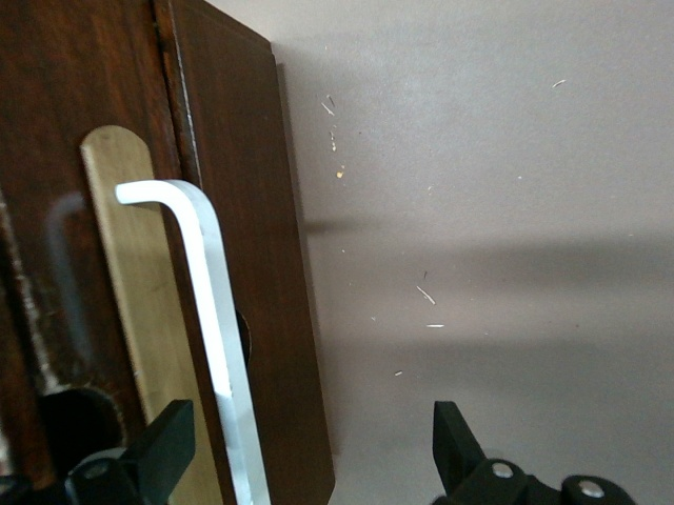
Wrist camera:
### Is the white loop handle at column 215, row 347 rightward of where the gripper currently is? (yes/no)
No.

